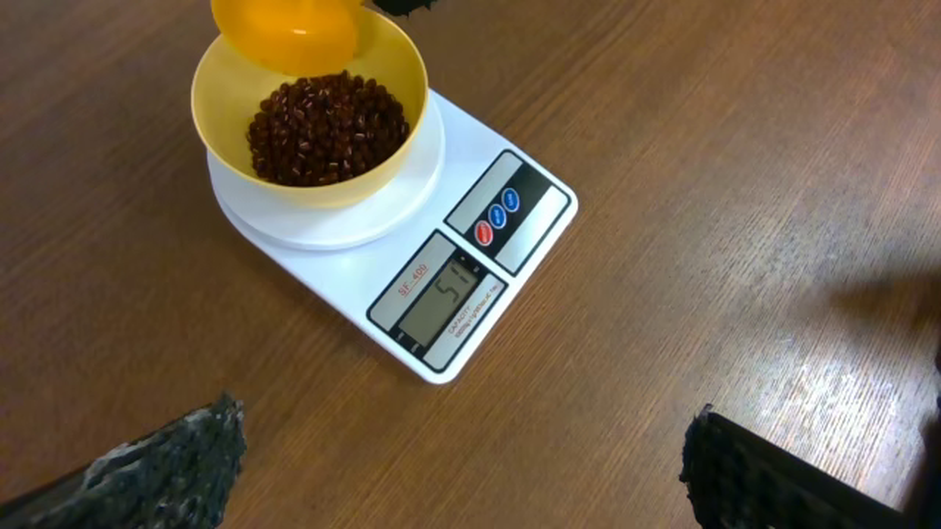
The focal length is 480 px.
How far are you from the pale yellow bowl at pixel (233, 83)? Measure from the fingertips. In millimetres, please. 253 mm
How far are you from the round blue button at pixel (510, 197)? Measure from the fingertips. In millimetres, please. 225 mm
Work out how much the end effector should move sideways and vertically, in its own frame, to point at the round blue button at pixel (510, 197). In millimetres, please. right by 26 mm, down by 23 mm
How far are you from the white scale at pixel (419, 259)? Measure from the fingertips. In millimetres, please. 196 mm
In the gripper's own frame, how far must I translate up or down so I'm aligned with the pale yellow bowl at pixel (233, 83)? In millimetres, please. up by 47 mm
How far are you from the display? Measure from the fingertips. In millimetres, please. 188 mm
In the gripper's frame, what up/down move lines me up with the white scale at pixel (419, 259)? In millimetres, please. down by 50 mm
